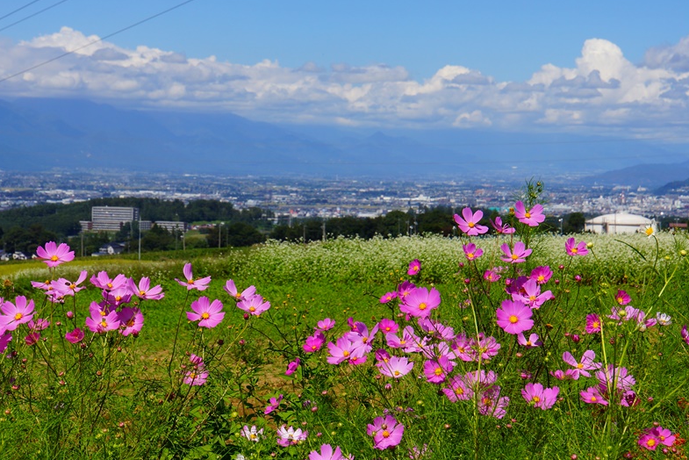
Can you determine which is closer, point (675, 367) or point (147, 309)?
point (675, 367)

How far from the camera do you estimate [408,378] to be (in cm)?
234

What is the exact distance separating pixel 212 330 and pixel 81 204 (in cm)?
6502

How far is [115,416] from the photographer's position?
2375 millimetres

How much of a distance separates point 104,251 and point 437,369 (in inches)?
1550

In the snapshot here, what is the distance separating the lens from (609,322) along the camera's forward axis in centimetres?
190

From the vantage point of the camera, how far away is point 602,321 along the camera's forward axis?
1738mm

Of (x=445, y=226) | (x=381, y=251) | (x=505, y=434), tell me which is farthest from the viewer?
(x=445, y=226)

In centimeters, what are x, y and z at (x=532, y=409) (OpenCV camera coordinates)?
(55, 52, 205)

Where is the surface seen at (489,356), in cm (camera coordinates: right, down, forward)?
(39, 35, 192)

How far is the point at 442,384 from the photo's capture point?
1892 mm

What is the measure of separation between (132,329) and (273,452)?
68 cm

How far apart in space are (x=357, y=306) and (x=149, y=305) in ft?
8.22

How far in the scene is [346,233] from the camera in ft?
85.3

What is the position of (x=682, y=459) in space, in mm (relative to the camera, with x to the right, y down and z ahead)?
(1043, 708, 2186)

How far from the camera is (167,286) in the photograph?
920cm

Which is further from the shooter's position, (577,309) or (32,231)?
(32,231)

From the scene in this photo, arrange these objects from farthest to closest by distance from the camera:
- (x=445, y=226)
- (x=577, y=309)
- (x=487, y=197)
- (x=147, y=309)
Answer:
(x=487, y=197)
(x=445, y=226)
(x=147, y=309)
(x=577, y=309)

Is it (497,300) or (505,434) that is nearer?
(505,434)

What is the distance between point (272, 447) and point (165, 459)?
0.37m

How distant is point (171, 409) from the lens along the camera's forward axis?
2.14m

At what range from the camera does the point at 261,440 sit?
2.26 metres

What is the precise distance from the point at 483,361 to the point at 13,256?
35.0 meters
